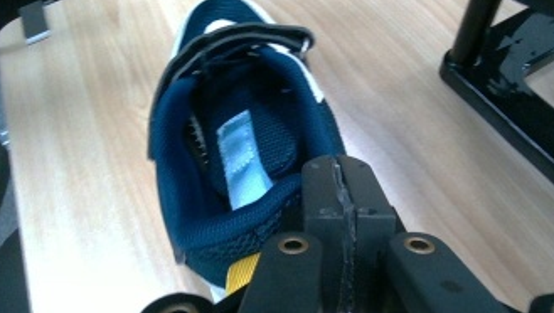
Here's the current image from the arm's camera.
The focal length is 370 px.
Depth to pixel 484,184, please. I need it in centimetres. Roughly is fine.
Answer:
approximately 19 cm
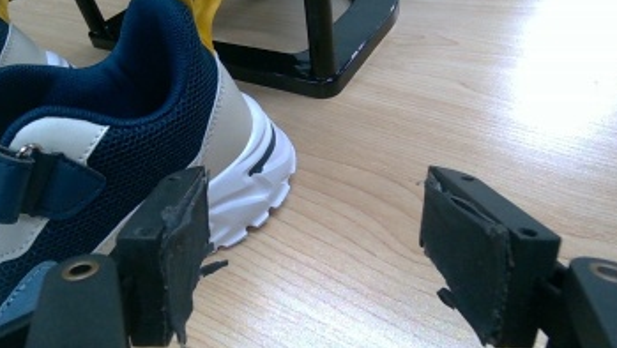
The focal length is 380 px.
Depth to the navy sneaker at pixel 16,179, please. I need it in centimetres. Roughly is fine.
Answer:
approximately 10 cm
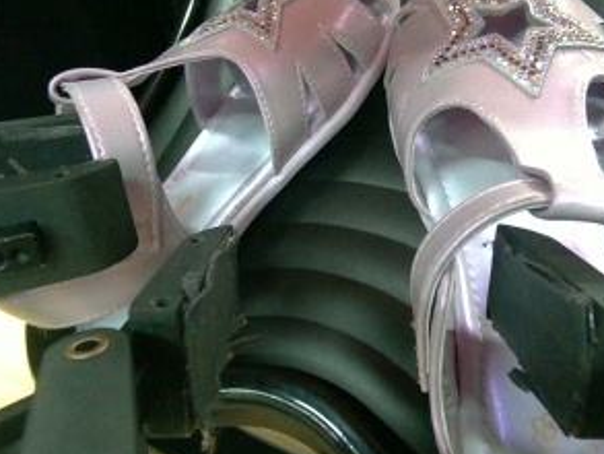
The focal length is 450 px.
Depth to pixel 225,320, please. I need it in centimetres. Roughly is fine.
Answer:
approximately 9 cm
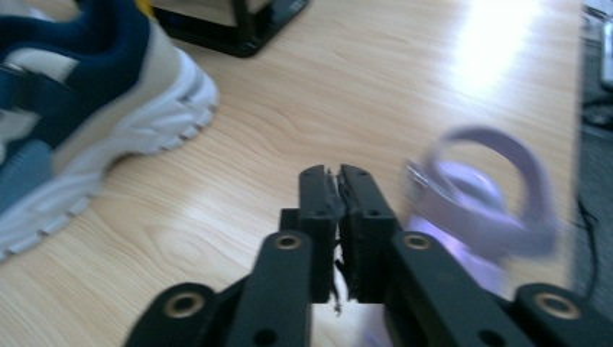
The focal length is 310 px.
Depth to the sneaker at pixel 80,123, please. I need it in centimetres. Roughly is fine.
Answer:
approximately 19 cm
